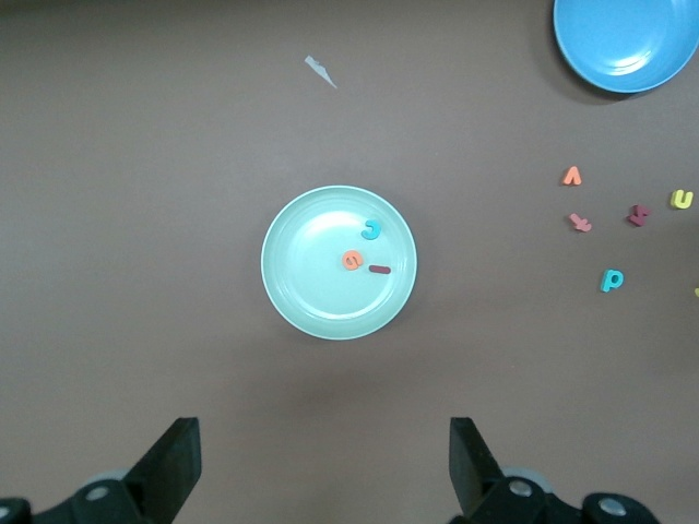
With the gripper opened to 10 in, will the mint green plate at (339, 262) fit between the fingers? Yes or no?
yes
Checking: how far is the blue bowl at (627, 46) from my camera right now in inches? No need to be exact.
22 in
